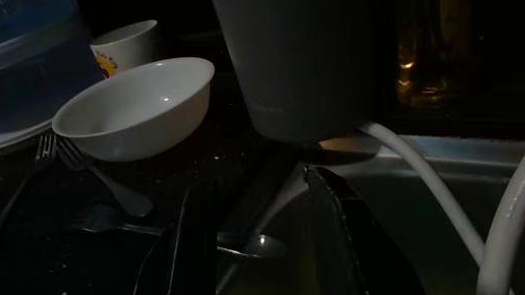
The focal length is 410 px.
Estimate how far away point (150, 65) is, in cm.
44.8
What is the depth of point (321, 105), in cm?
30.4
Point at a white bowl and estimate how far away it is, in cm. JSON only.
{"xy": [174, 86], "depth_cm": 42.1}
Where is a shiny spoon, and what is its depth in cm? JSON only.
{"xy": [104, 219], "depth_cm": 29.7}
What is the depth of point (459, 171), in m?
0.292
